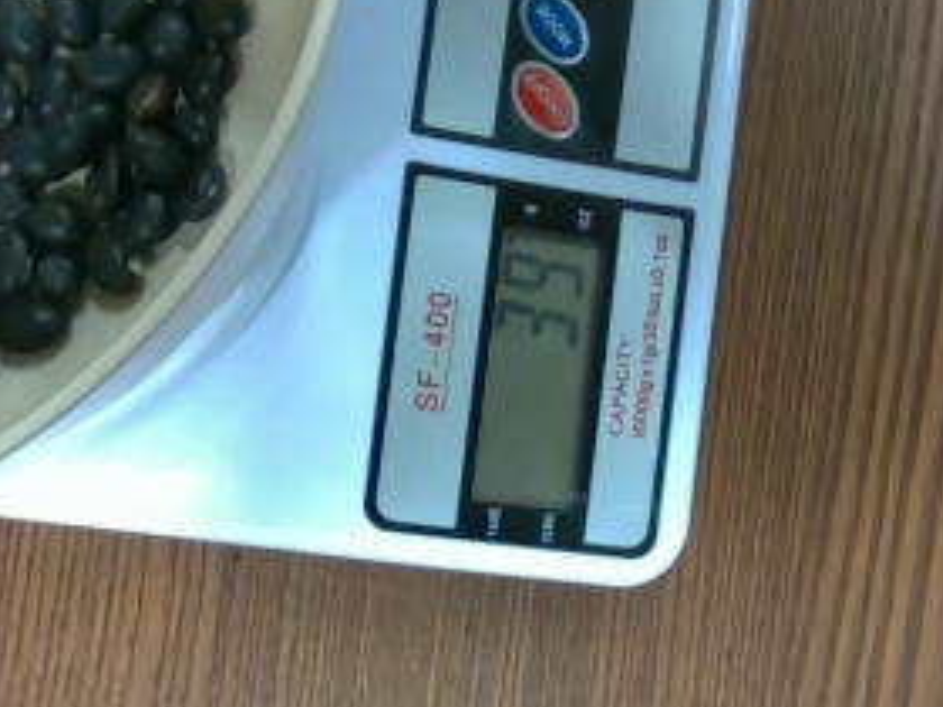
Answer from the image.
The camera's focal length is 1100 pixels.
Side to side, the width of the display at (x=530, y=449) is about 2.0 cm.
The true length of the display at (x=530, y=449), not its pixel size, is 5.2 cm.
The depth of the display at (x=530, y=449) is 20.5 cm.
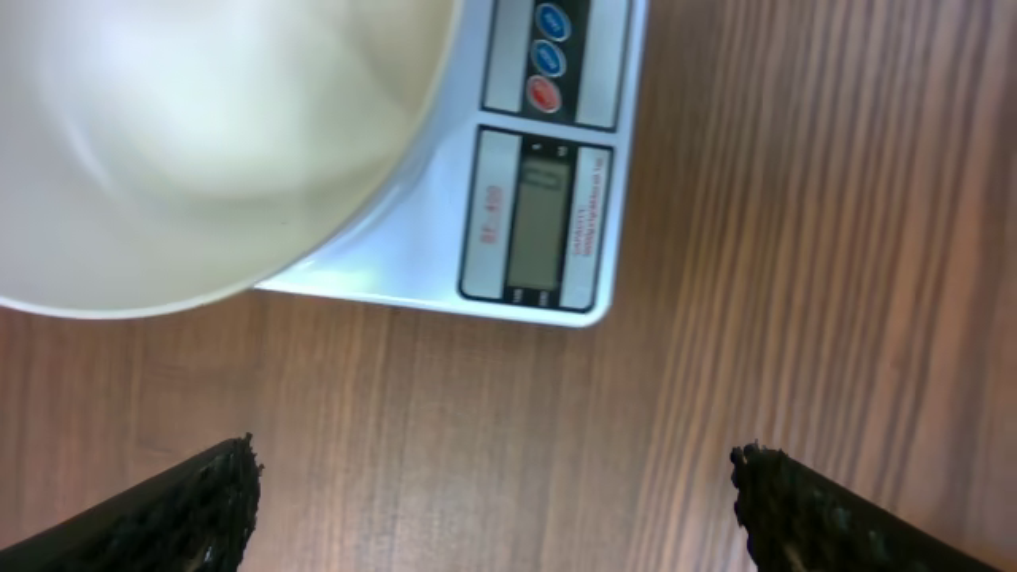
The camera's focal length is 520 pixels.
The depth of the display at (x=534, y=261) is 20.4 cm.
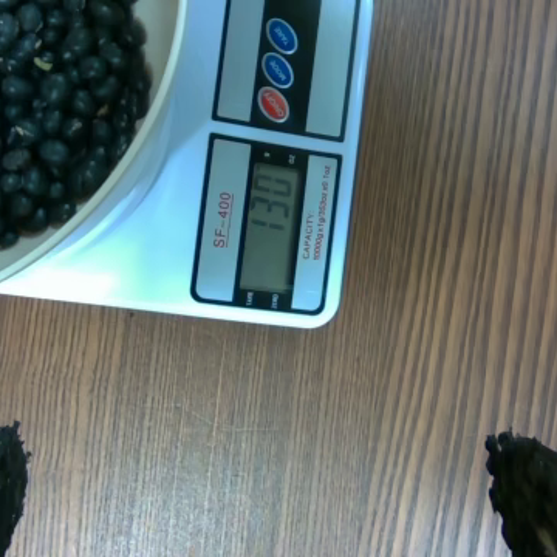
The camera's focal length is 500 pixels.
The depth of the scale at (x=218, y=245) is 20.1 cm.
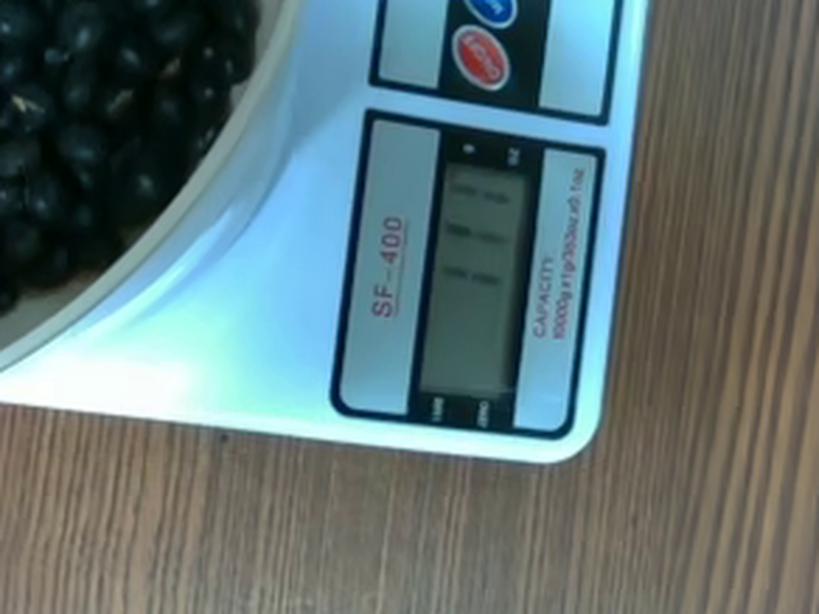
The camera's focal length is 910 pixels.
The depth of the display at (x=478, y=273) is 20.5 cm.
